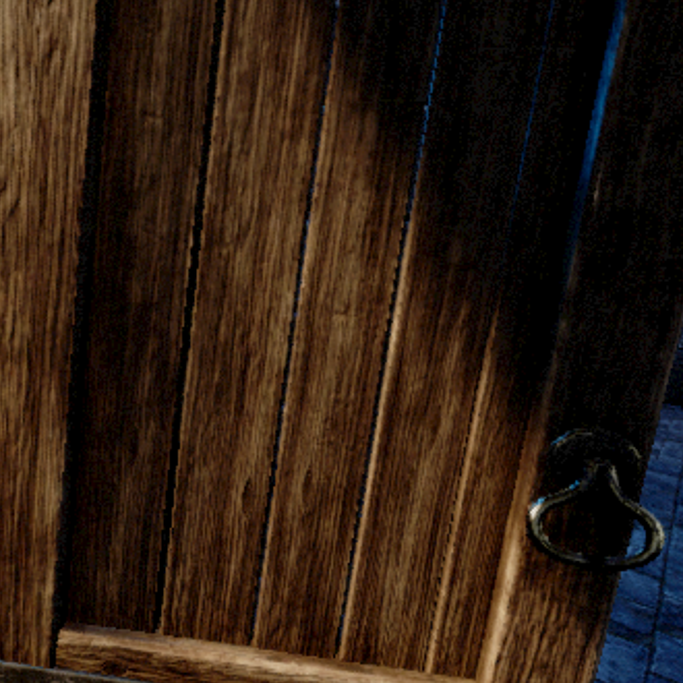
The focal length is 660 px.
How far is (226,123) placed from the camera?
2.55 feet

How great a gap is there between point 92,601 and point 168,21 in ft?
2.39

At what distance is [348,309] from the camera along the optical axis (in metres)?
0.81

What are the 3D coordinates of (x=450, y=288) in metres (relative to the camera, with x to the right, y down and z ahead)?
(0.13, -0.06, 0.81)

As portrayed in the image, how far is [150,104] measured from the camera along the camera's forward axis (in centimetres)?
77

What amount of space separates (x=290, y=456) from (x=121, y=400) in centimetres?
23

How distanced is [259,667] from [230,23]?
0.78 metres

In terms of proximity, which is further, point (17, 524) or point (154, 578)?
point (154, 578)

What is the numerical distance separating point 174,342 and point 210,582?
322 mm

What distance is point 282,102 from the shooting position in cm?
78

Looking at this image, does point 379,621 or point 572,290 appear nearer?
point 572,290

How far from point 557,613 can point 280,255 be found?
56 centimetres

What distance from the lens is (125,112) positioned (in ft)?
2.53

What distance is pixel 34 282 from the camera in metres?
0.76

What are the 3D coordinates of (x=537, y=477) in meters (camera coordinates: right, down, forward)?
(0.23, 0.17, 0.80)

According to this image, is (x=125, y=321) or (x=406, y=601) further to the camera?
(x=406, y=601)

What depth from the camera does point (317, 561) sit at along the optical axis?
0.85 m

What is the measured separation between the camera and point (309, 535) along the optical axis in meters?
0.84

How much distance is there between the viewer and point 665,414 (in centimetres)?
807

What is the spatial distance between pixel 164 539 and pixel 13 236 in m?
0.42

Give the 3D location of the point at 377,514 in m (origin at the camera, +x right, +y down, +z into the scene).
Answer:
(0.04, 0.22, 0.84)
